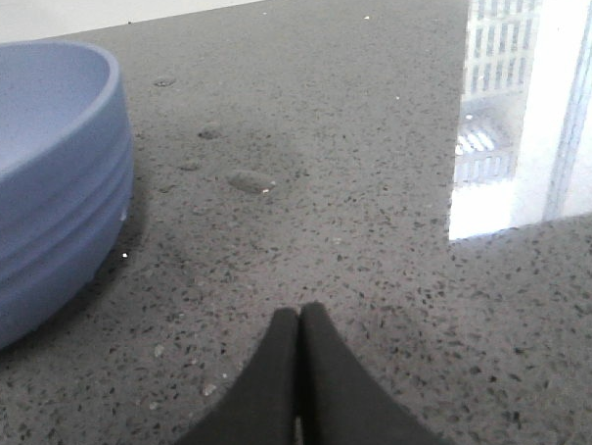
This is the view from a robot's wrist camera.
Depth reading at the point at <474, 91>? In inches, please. About 11.0 in.
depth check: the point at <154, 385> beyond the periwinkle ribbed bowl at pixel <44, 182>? Yes
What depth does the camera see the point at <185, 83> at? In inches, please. About 13.6 in.
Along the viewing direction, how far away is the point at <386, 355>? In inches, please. It's 5.8 in away.
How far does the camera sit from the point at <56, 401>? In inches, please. 5.9 in.
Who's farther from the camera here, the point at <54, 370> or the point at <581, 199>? The point at <581, 199> is farther.
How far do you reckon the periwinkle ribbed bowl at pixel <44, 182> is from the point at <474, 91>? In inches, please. Straight line: 9.5 in.
